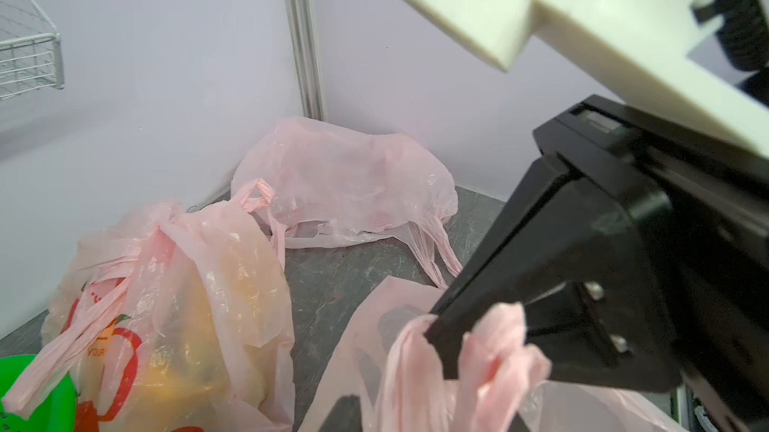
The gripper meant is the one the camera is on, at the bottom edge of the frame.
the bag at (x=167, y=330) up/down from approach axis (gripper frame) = 5.5 inches down
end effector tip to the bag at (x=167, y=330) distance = 12.2 inches
